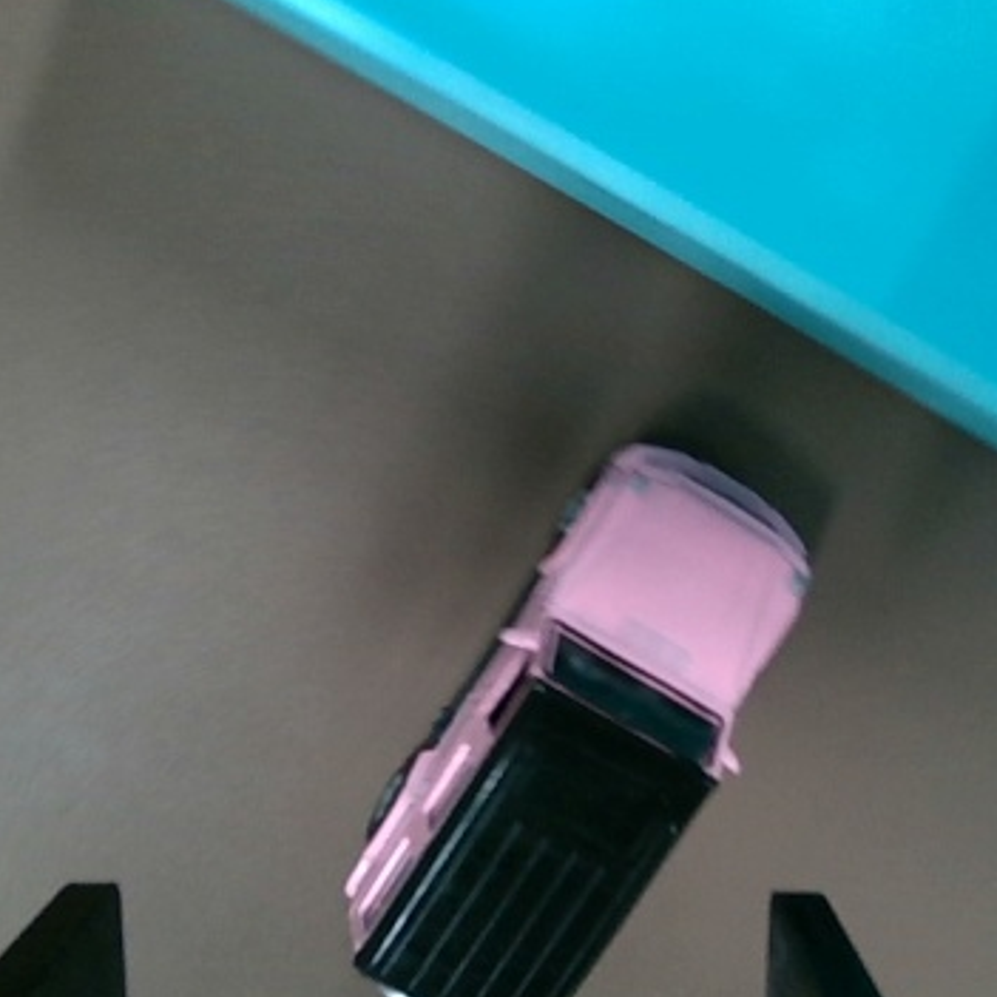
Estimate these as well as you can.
For the fingertips to be even with the pink jeep toy at pixel column 578, row 748, the arm must advance 1.0 centimeters.
The cyan bin at pixel column 975, row 83 lies roughly 18.0 centimeters from the fingertips.
The left/right displacement of the pink jeep toy at pixel column 578, row 748 relative to the tool tip is 1.9 centimeters right.
Relative to where the jaws point in the wrist view, the pink jeep toy at pixel column 578, row 748 is 2.2 centimeters up.
